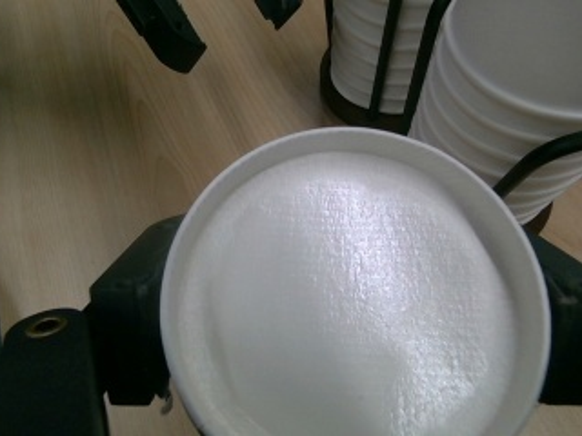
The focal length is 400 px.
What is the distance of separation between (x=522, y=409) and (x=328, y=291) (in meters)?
0.038

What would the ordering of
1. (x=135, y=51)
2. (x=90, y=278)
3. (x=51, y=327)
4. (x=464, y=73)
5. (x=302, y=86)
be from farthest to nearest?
(x=135, y=51), (x=302, y=86), (x=90, y=278), (x=464, y=73), (x=51, y=327)

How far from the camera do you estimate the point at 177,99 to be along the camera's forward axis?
12.34 inches

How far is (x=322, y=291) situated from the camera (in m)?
0.075

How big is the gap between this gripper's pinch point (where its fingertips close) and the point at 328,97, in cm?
20.6

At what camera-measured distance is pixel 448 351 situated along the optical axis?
0.234 ft

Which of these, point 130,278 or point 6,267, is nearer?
point 130,278

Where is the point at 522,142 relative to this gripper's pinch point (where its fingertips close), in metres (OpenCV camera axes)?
(0.078, -0.036, 0.037)

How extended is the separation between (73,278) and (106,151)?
9.7 centimetres

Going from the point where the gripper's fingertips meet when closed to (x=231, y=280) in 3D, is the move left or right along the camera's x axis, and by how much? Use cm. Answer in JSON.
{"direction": "left", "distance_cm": 2.3}

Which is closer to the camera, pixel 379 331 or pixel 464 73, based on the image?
pixel 379 331

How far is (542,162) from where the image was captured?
0.142 metres

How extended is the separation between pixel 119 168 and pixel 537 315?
28.3 centimetres

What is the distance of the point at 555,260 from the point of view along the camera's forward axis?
7.8cm

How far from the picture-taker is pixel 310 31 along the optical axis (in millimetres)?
333

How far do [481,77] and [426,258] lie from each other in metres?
0.097

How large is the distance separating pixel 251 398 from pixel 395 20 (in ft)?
0.648

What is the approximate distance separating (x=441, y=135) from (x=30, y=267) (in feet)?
0.870

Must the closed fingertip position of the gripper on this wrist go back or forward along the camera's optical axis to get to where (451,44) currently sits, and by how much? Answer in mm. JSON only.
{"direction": "forward", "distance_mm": 41}

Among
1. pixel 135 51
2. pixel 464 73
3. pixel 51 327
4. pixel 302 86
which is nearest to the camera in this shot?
pixel 51 327

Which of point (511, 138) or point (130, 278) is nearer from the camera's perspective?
point (130, 278)

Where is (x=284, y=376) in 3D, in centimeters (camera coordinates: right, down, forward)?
(-0.1, 2.8, 7.0)

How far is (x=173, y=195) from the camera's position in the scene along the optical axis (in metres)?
0.277

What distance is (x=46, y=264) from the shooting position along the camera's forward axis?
26.3 cm

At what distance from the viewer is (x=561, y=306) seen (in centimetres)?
6.9

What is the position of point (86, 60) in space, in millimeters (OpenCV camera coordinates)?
(-174, -134, 338)

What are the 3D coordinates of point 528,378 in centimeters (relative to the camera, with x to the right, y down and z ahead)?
(4.1, 2.8, 6.7)
